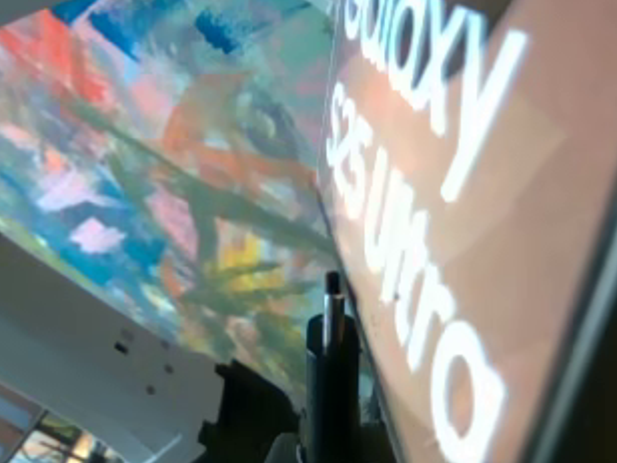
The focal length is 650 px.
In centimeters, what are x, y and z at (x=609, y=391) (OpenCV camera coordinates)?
(1.6, 0.8, 3.4)

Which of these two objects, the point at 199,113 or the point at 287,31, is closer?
the point at 287,31

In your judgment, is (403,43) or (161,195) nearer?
(403,43)

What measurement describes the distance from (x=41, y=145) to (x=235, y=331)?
602 mm

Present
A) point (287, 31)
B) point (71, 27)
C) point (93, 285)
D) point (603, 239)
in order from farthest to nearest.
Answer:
1. point (93, 285)
2. point (71, 27)
3. point (287, 31)
4. point (603, 239)

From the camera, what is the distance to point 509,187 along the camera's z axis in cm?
4.1

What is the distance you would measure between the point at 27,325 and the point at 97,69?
0.746m

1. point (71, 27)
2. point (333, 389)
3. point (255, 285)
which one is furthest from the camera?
point (255, 285)

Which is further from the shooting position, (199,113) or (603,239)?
(199,113)

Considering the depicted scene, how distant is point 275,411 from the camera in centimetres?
38.3

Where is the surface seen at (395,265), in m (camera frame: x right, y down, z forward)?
(0.008, 0.003, 0.061)

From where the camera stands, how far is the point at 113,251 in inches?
54.17

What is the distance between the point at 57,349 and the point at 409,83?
11.69 inches

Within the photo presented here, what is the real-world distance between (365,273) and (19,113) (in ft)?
3.833

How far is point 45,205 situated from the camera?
4.301 feet

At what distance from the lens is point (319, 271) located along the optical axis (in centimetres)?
122.5

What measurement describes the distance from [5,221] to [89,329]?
1.201m

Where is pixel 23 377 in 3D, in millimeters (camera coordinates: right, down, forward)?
(-139, 71, 315)

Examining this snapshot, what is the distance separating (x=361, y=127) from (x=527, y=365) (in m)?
0.047

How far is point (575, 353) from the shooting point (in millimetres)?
33

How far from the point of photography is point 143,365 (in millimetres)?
342

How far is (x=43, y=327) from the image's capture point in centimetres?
31.6

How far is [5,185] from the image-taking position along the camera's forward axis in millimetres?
1292
